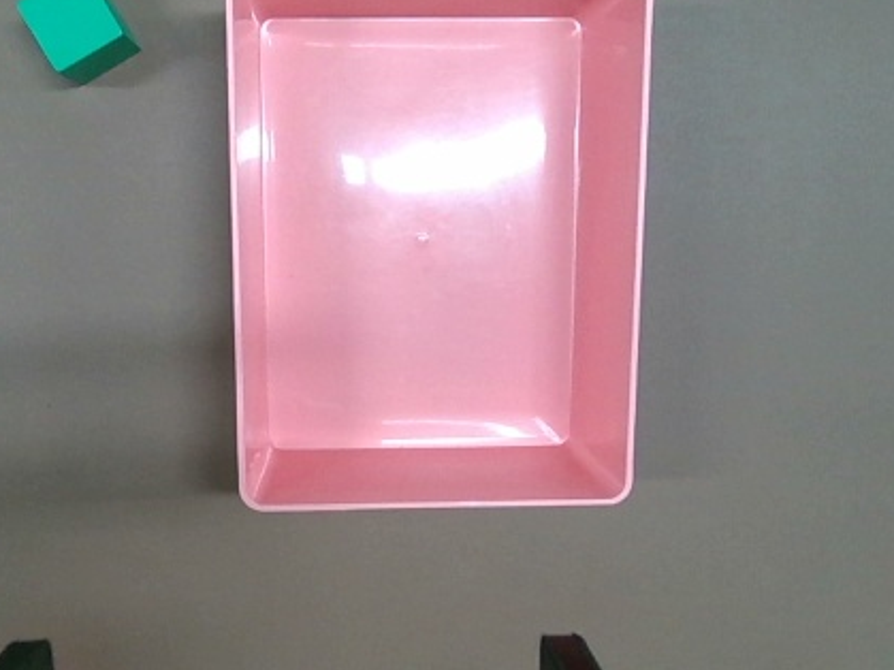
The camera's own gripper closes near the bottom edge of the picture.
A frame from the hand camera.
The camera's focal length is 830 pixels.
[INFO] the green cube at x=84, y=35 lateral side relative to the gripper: left
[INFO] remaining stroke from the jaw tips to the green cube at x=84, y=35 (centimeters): 36.4
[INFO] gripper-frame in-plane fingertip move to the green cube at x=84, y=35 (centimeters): 14.9 to the left, then 21.0 up
